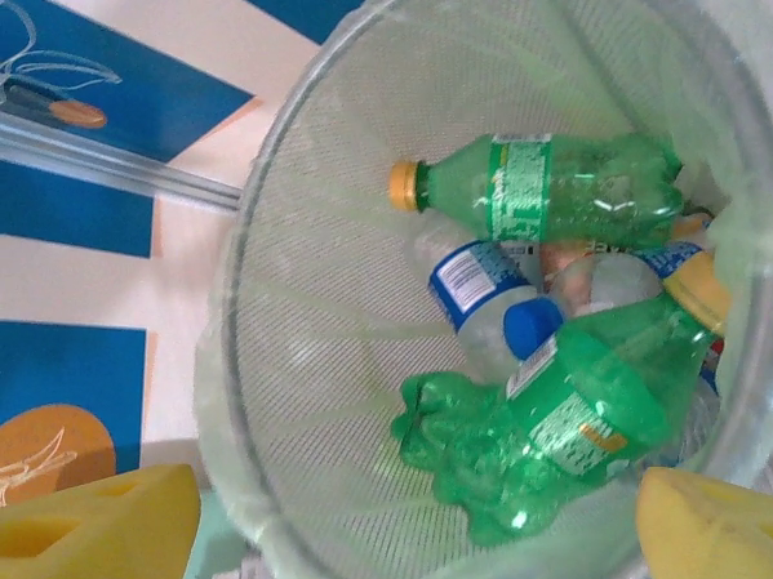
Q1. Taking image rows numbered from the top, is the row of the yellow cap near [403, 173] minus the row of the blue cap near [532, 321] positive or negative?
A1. negative

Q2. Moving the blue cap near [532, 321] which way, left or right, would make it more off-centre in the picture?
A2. right

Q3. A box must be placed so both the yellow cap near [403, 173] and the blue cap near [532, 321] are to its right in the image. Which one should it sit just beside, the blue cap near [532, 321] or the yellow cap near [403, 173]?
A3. the yellow cap

